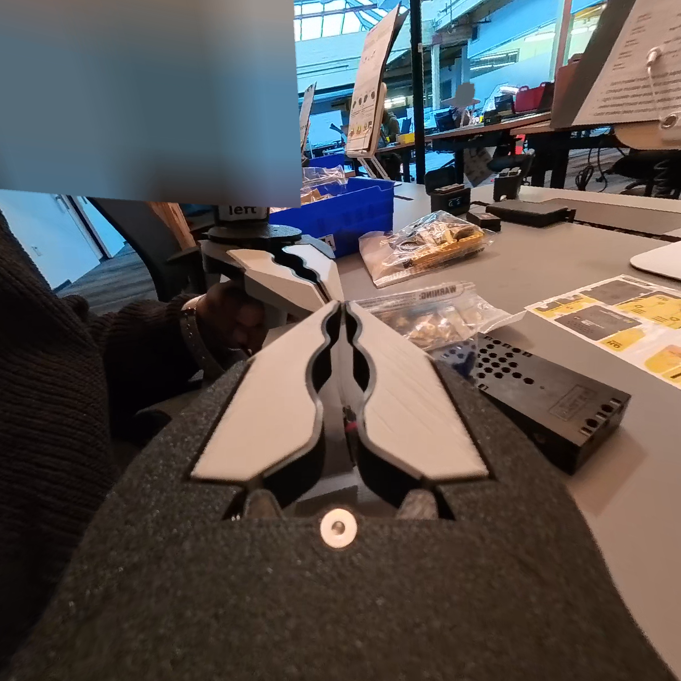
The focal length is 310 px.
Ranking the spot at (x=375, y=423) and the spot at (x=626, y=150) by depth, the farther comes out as the spot at (x=626, y=150).
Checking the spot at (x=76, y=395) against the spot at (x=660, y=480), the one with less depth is the spot at (x=660, y=480).
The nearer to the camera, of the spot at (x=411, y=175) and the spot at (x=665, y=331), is the spot at (x=665, y=331).
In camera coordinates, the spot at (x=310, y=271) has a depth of 18.4 cm.
